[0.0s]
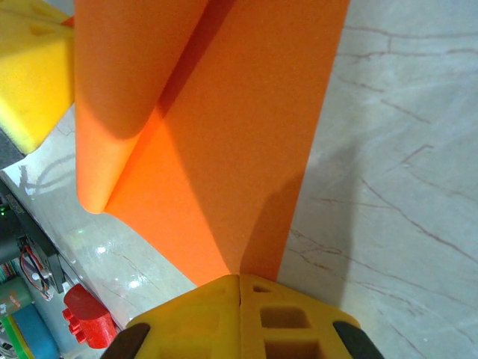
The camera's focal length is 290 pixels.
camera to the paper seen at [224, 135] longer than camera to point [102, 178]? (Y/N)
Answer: N
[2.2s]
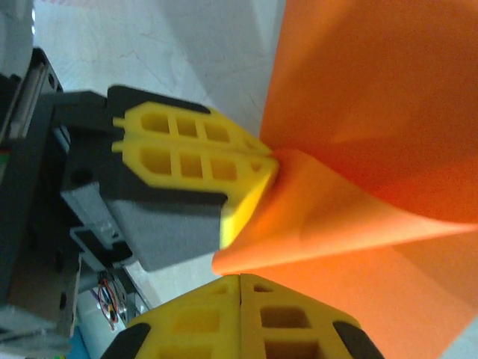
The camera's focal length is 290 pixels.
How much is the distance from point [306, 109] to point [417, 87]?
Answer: Going straight from point [306, 109] to point [417, 87] covers 39 mm.
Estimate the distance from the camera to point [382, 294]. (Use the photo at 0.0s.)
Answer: In camera coordinates, point [382, 294] has a depth of 61 mm.
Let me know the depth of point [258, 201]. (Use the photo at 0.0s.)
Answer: Seen from the camera, point [258, 201] lies at a depth of 75 mm.
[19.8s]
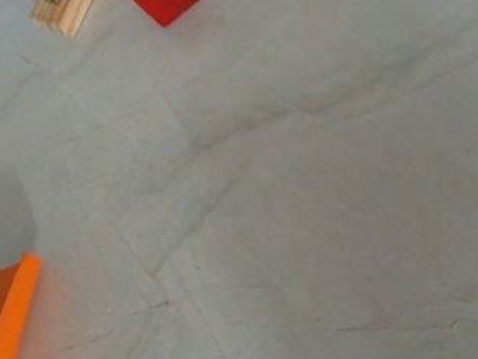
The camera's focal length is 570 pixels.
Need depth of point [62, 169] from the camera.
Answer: The distance from the camera to point [62, 169] is 341 mm.
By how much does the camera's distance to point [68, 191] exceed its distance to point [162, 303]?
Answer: Point [68, 191] is more remote from the camera than point [162, 303] by 52 mm.
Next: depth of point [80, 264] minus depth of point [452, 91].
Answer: Along the optical axis, point [80, 264] is offset behind point [452, 91] by 67 mm.
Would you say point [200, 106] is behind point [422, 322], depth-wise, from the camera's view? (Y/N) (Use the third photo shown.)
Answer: Y
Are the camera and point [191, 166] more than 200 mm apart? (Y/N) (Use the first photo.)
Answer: N
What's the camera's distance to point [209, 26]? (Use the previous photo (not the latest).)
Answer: The photo places point [209, 26] at a depth of 145 mm.
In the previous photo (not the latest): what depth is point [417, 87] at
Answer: As far as I can tell, point [417, 87] is 83 mm from the camera.
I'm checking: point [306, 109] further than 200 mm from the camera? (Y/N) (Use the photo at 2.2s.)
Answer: N
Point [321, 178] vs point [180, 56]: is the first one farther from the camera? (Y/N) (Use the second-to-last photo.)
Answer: N
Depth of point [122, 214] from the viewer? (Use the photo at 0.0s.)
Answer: Point [122, 214] has a depth from the camera of 139 mm.
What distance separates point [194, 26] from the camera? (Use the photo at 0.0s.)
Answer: Point [194, 26] lies at roughly 62 mm from the camera.
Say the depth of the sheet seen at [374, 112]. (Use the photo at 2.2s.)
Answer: The distance between the lens and the sheet seen at [374, 112] is 93 mm.
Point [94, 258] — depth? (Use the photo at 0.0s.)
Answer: From where the picture was taken, point [94, 258] is about 205 mm away.
